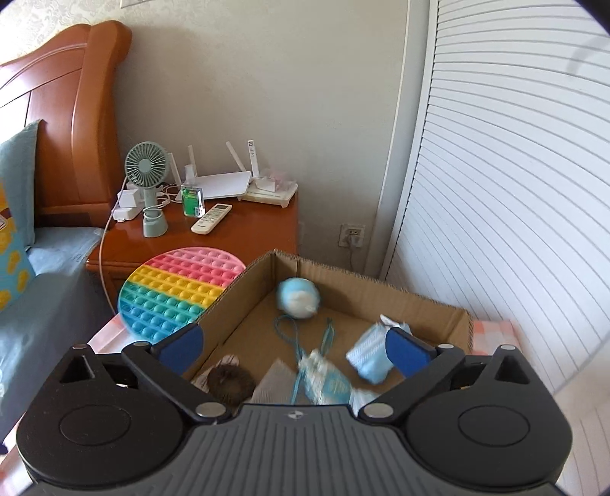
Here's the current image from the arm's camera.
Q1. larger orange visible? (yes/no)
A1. No

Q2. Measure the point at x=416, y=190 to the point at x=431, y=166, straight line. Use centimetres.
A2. Approximately 11.1 centimeters

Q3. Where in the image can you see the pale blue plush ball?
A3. x=299, y=298

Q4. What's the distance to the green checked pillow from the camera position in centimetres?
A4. The camera can't see the green checked pillow from here.

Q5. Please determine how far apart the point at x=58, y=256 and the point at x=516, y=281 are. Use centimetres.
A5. Approximately 99.0 centimeters

